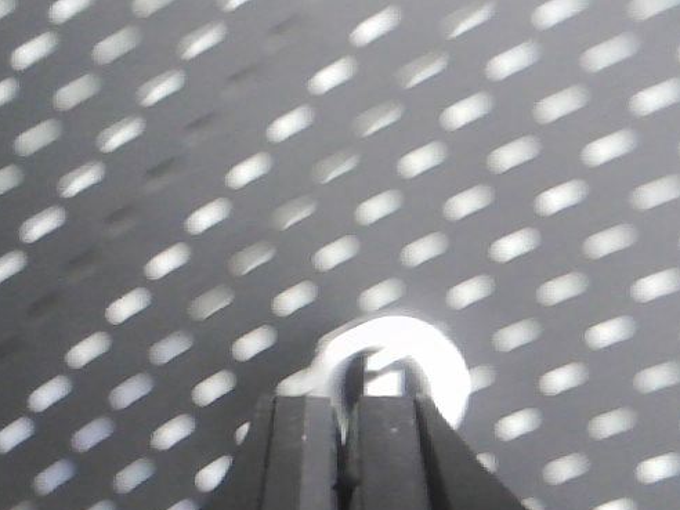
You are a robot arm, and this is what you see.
How far away does the spot at pixel (277, 22) sit from the point where this was shot? It's 18.3 cm away.
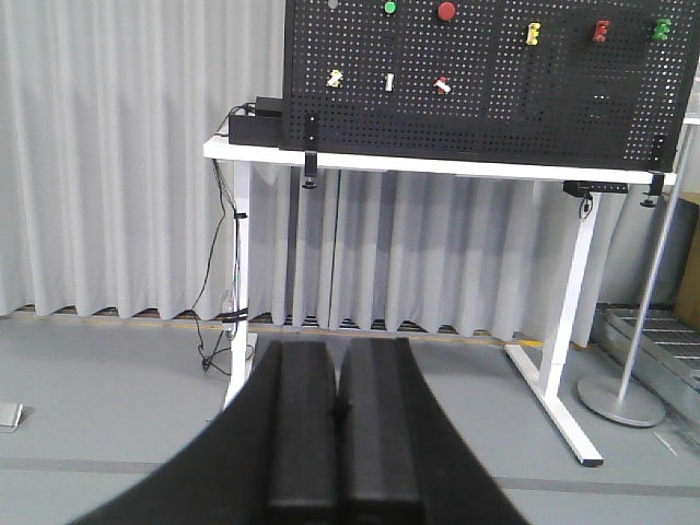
How far away does the spot at pixel (172, 208) sit from the point where this was shot? It's 205.8 cm away.
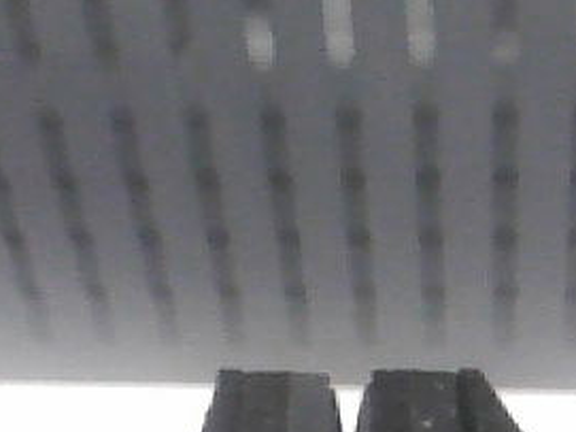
How far away does the spot at pixel (430, 35) sit from the point where this was shot? It's 19.9 cm away.
